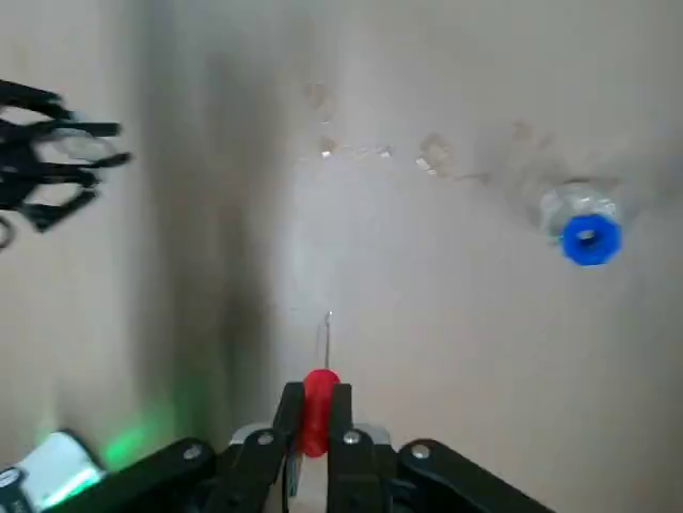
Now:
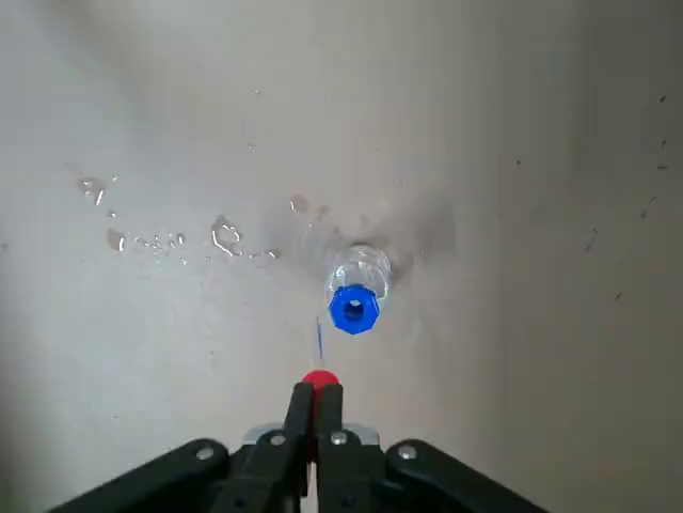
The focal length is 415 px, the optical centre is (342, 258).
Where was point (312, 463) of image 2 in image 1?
on the gripper
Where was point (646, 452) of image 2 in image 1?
out of view
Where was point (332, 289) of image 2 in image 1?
[549, 221]
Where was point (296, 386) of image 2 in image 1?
on the gripper
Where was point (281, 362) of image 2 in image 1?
[460, 290]
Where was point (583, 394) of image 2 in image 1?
out of view
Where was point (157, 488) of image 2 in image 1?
on the gripper
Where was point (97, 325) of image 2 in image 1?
[294, 223]
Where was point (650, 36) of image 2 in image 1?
out of view
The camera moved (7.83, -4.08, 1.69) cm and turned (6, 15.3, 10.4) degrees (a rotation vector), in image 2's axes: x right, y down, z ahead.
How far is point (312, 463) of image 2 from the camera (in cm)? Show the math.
In image 1: it moves with the camera, so can't triangulate
Depth ≈ 12.3 cm
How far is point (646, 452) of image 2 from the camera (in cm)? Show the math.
In image 1: out of view, so can't triangulate
Depth ≈ 41.1 cm
